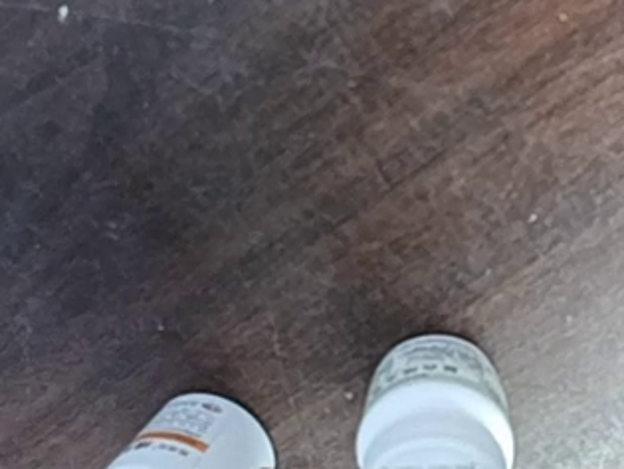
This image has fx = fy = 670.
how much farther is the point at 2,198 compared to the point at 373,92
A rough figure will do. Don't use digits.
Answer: two centimetres
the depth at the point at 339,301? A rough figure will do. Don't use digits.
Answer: fifteen centimetres
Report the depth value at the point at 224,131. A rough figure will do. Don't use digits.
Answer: fifteen centimetres
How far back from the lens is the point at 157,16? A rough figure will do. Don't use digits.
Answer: fifteen centimetres
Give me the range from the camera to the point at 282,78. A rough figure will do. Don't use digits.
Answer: fourteen centimetres
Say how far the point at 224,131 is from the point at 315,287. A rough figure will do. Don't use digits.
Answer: four centimetres
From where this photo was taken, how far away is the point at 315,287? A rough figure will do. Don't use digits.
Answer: fifteen centimetres
